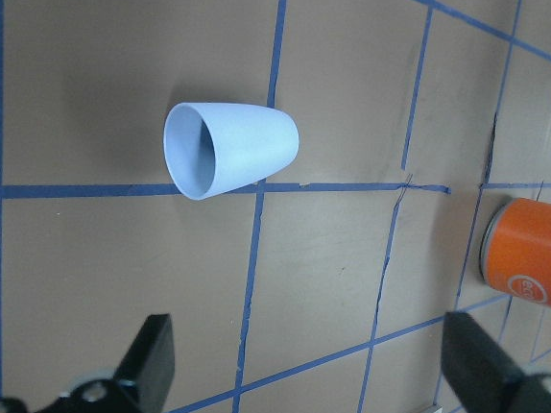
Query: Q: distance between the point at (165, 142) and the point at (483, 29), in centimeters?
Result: 53 cm
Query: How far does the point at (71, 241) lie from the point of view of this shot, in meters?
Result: About 0.36 m from the camera.
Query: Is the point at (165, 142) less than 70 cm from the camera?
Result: yes
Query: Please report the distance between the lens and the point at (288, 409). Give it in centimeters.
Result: I'd estimate 58 cm.
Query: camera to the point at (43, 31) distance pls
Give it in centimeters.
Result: Close to 31 cm.
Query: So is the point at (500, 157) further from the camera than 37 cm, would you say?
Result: yes
